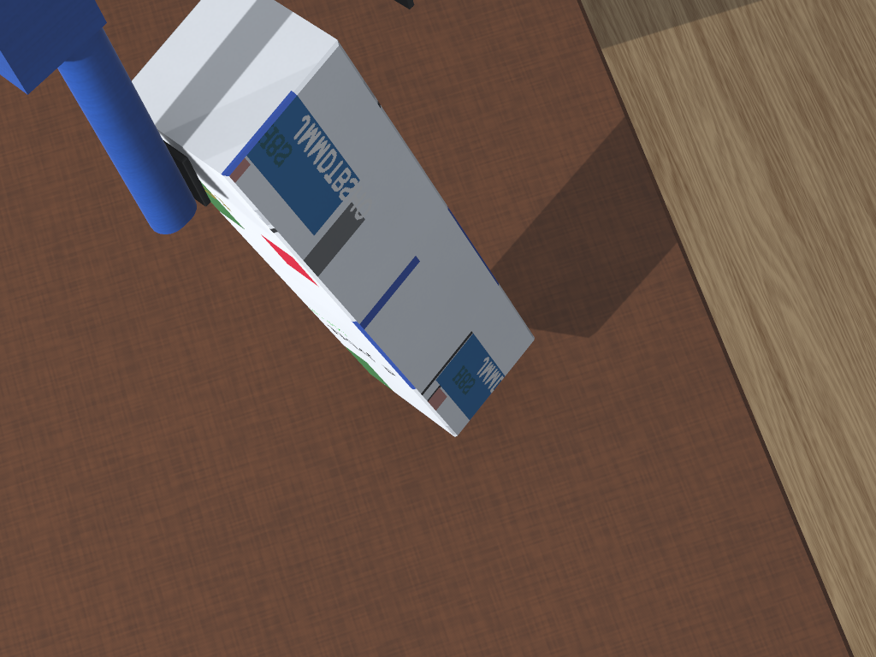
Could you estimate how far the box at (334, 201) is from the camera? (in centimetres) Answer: approximately 44.1 centimeters
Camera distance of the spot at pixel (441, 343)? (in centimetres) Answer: approximately 52.4 centimeters
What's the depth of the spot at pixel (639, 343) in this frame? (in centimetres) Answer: approximately 60.5 centimeters
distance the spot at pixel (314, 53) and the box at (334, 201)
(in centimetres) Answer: approximately 4.6 centimeters
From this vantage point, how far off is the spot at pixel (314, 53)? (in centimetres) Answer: approximately 40.9 centimeters
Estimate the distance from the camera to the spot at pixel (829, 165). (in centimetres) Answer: approximately 163.7 centimeters
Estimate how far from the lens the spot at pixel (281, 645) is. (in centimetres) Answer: approximately 57.0 centimeters
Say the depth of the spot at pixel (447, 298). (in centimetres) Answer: approximately 51.2 centimeters
